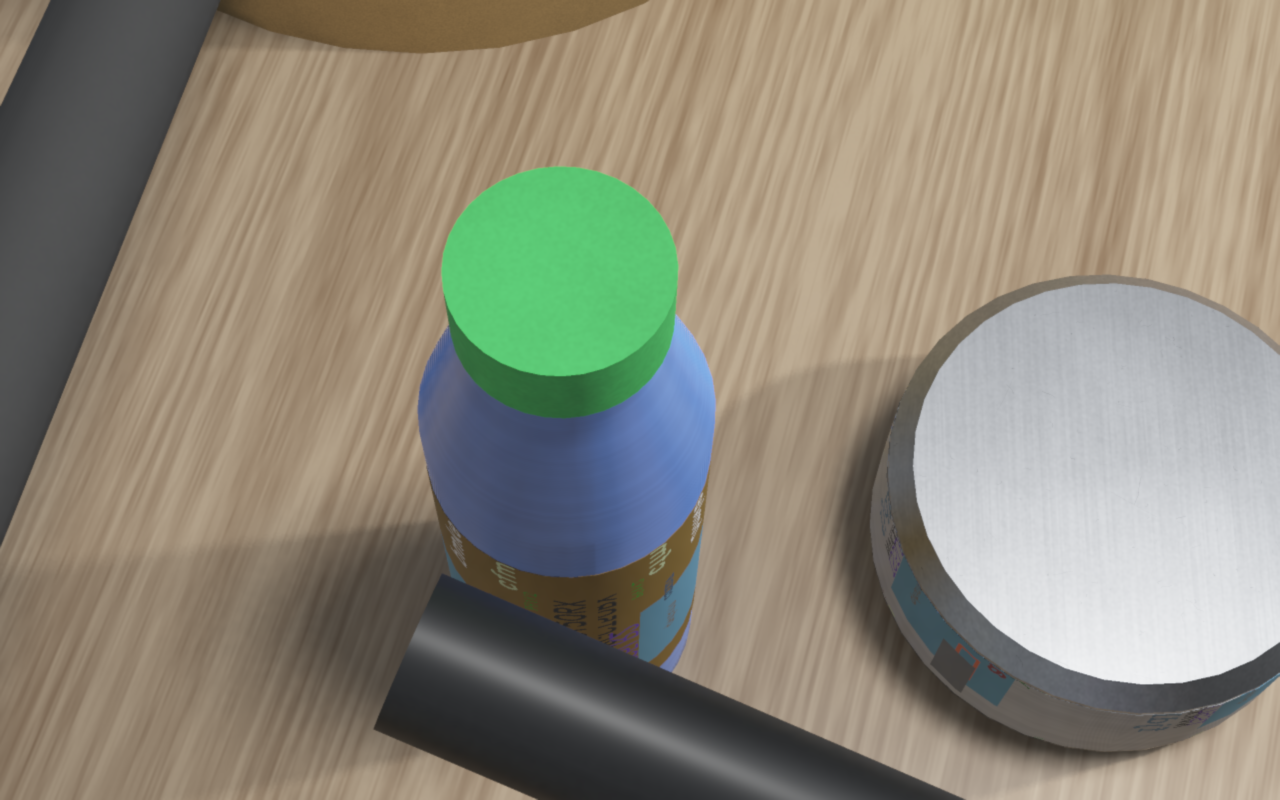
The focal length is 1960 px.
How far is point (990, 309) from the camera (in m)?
0.366
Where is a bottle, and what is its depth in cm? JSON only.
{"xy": [570, 411], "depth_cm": 25.2}
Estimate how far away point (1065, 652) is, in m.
0.337
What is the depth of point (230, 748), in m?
0.363
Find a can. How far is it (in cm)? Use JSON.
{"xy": [1089, 512], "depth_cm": 34.7}
